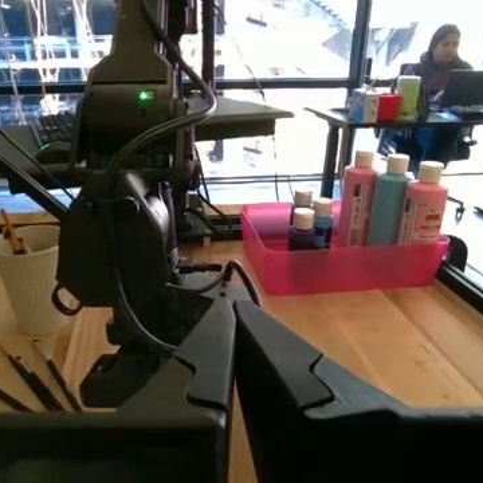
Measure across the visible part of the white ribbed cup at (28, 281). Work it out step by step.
True span ≈ 12.4 cm
Edge pixels: (22, 226), (34, 334)
Span in the image = √((34 - 22)² + (334 - 226)²) = 109 px
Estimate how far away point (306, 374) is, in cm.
6.7
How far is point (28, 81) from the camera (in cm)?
334.2
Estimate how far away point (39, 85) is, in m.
3.36
